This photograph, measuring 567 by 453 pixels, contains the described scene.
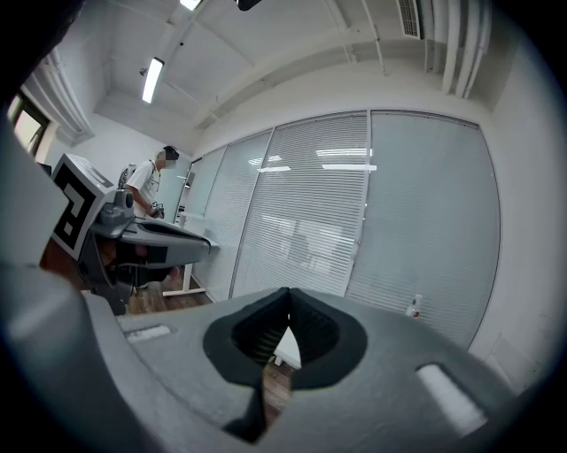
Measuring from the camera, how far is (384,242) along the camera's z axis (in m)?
0.748

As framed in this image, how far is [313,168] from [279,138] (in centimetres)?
70.2

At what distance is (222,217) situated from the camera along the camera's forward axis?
1712 mm

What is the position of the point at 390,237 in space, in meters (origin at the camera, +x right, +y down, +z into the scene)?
(0.686, 0.101, 0.736)

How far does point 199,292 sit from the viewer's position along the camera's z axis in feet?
5.557

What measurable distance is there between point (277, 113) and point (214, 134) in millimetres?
2103

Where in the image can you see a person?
(148, 184)

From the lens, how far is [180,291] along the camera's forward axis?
1.518 metres

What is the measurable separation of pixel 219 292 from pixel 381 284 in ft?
5.675

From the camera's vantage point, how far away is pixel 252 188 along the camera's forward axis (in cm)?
149.4

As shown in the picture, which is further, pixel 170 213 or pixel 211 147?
pixel 170 213

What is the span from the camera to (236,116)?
7.708 ft

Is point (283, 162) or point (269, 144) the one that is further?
point (269, 144)

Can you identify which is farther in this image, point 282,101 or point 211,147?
point 211,147

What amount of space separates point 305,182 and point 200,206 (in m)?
2.001

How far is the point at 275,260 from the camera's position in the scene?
1157 mm

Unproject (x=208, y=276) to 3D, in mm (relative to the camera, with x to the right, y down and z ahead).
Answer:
(-1084, 779, 1687)

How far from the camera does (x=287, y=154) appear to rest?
1.343 m
